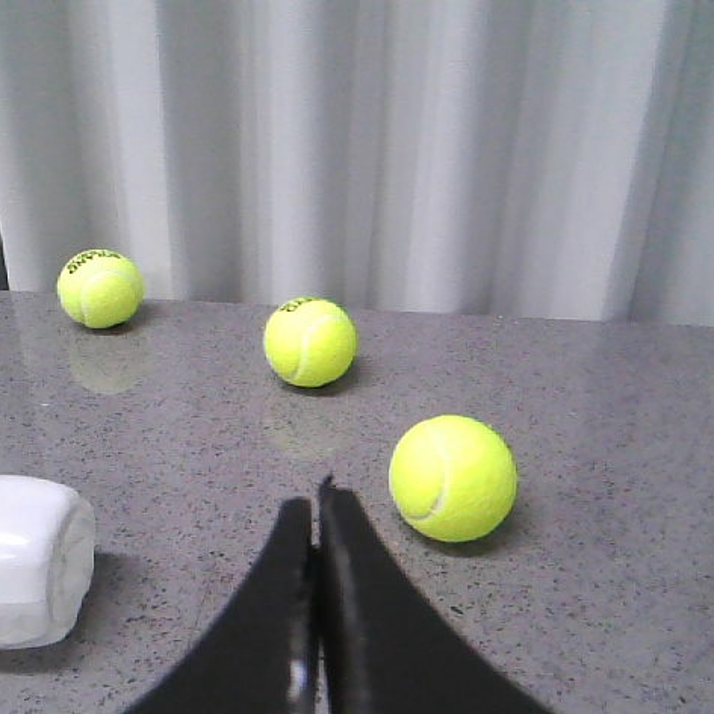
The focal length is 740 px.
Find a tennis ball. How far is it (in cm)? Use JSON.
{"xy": [451, 468], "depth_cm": 37.4}
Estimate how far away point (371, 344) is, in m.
0.623
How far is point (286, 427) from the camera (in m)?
0.504
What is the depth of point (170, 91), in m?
0.616
